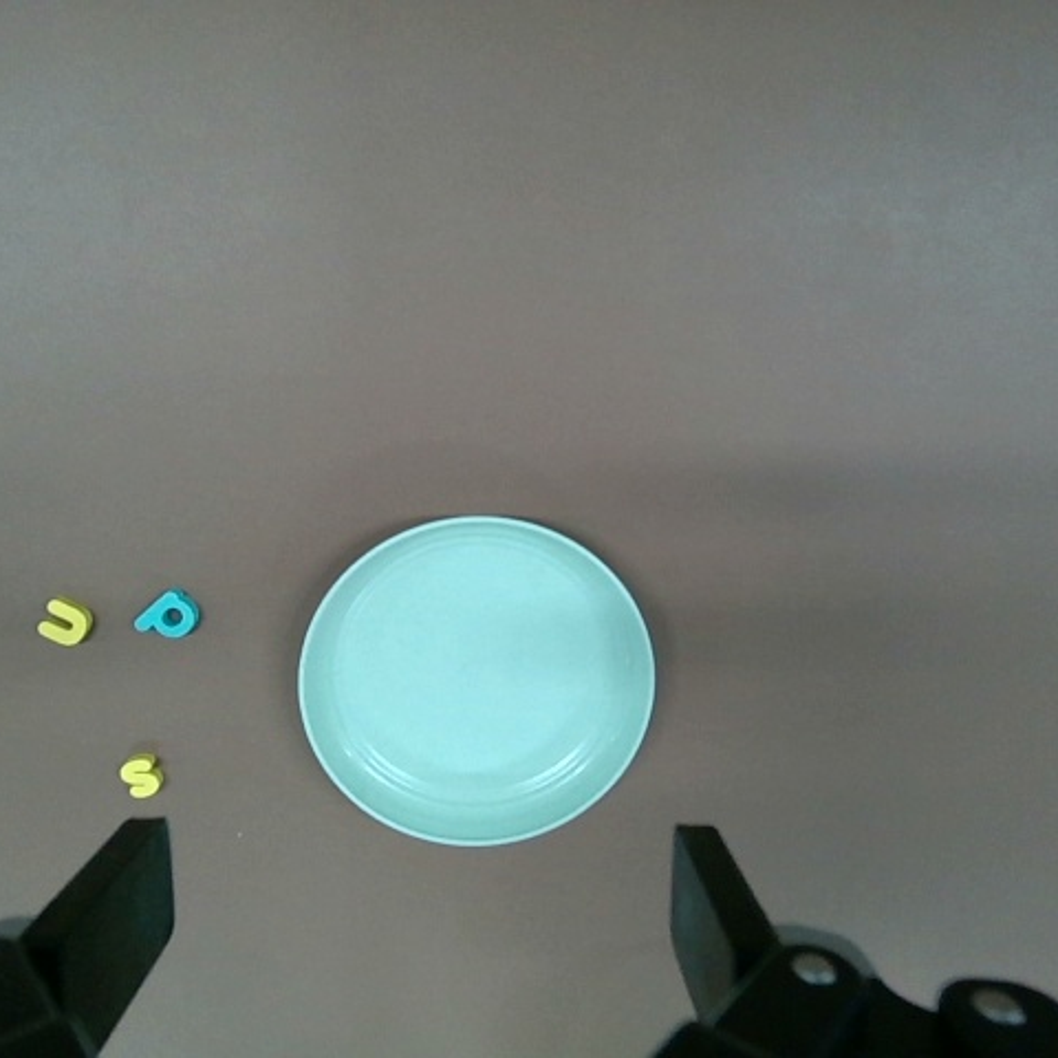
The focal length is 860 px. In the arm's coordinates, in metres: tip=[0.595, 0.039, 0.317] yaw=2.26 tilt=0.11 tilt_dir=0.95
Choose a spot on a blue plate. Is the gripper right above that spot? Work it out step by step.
Blue plate: at (477, 673)
Where the gripper would land: (444, 524)
Error right in the image ≈ 0.017 m
Error up in the image ≈ -0.093 m
Image right, in the arm's axes = (cos(yaw), sin(yaw)) = (cos(2.26), sin(2.26)) = (-0.636, 0.772)
Image up, in the arm's axes = (-sin(yaw), cos(yaw)) = (-0.772, -0.636)
Move = error right × image right + error up × image up = 0.017 × (-0.636, 0.772) + (-0.093) × (-0.772, -0.636) = (0.061, 0.072) m
Goal = tip + move = (0.595, 0.039) + (0.061, 0.072) = (0.656, 0.111) m
Distance to move = √(0.061² + 0.072²) = 0.094 m
Lined up (within 0.02 m)? 0.094 ≥ 0.02, so no
